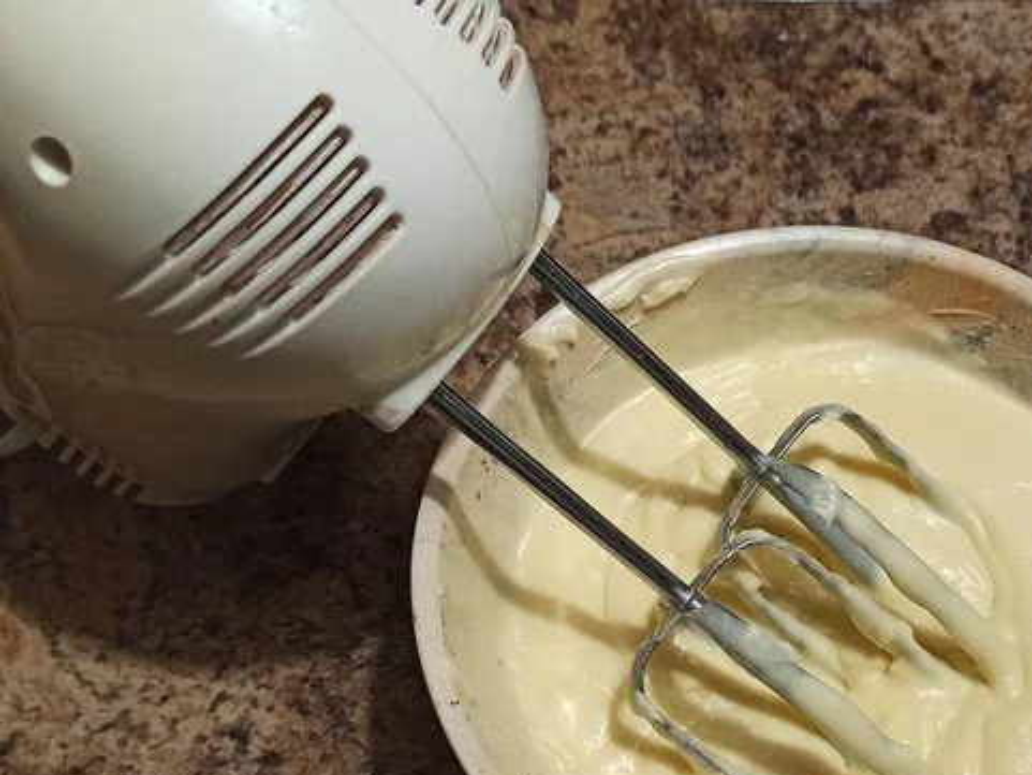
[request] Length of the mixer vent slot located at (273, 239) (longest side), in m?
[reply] 0.057 metres.
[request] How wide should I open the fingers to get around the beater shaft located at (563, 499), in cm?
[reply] 0.7 centimetres.
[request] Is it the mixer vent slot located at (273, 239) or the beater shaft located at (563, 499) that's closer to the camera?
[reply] The mixer vent slot.
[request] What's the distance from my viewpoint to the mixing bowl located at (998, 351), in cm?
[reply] 60.3 centimetres.
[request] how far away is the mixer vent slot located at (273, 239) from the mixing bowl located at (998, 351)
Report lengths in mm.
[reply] 244 millimetres.
